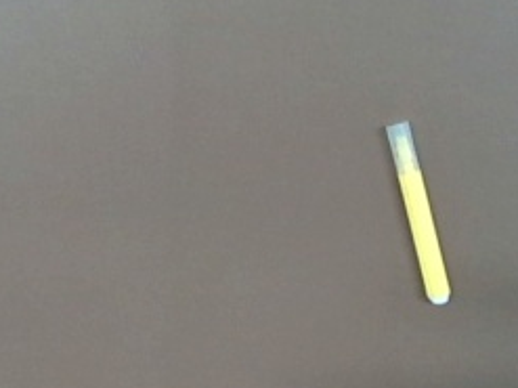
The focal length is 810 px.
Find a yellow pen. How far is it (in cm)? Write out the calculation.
Position in the image: (401, 135)
Edge pixels: (397, 125), (440, 302)
Size in pixels = sqrt((440 - 397)^2 + (302 - 125)^2) = 182 px
True size: about 12.9 cm
Depth = focal length * true size / size in pixels = 810 * 12.9 / 182 = 57.4 cm
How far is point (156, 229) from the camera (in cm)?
59.3
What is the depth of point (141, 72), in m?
0.570
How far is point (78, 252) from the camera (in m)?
0.602
